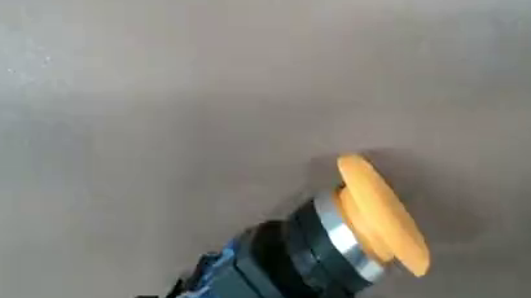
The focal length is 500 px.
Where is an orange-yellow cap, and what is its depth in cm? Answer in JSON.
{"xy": [389, 235], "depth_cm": 12.7}
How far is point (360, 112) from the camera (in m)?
0.152
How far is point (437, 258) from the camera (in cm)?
16.0
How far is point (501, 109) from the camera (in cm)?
14.9
